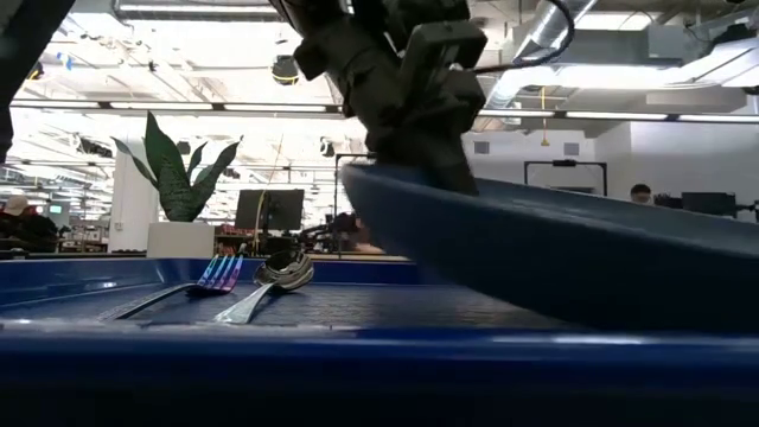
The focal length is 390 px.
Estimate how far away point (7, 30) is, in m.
0.361
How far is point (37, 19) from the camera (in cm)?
37.8
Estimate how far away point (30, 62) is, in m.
0.391
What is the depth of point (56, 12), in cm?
39.0
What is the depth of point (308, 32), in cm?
37.1
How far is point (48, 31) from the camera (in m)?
0.392
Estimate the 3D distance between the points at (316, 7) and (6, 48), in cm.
30.2
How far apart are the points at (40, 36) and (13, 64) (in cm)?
3.8
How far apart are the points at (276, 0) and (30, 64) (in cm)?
26.6
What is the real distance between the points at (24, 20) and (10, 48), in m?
0.029
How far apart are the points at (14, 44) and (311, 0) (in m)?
0.296
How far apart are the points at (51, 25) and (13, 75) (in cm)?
6.2
